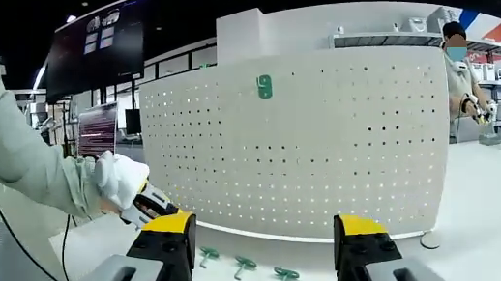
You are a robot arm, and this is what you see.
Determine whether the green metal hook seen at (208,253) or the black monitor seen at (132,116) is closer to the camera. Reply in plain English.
Between the green metal hook seen at (208,253) and the black monitor seen at (132,116), the one closer to the camera is the green metal hook.
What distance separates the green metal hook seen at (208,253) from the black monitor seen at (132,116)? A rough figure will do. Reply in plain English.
A string stretched from the green metal hook seen at (208,253) to the black monitor seen at (132,116) would measure 2.73 m.
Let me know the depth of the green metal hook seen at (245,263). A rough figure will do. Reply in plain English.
Measured from the camera, the green metal hook seen at (245,263) is 0.30 m away.
